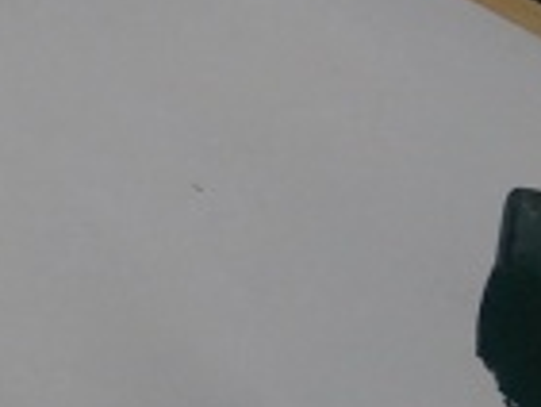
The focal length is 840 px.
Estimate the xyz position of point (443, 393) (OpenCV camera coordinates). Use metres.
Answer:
(0.042, 0.048, 0.222)

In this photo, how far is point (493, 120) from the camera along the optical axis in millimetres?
336

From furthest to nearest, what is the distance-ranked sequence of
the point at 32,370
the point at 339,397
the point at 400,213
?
the point at 400,213 → the point at 339,397 → the point at 32,370

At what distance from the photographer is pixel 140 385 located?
0.615ft

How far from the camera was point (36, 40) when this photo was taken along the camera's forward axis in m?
0.27

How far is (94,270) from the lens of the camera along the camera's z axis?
206 millimetres

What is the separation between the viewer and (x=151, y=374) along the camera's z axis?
0.19 metres

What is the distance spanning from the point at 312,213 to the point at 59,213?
3.06 inches

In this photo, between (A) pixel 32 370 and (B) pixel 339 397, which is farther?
(B) pixel 339 397

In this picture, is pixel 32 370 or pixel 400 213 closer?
pixel 32 370

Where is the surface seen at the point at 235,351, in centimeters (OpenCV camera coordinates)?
(-0.9, 3.6, 20.5)

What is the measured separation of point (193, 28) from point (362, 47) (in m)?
0.07

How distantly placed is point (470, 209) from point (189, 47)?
0.360 feet

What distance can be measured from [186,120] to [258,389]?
0.328 feet

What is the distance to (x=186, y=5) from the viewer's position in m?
0.32

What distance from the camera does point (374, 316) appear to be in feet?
0.76

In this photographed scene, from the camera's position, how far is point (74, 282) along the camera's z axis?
20.1 centimetres

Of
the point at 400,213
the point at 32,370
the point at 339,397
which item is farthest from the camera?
the point at 400,213

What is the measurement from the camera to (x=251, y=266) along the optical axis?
229mm

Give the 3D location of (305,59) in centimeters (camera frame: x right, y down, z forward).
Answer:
(1.2, -5.4, 32.2)

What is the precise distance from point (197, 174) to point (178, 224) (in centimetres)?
2.4

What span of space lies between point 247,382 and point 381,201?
0.09m
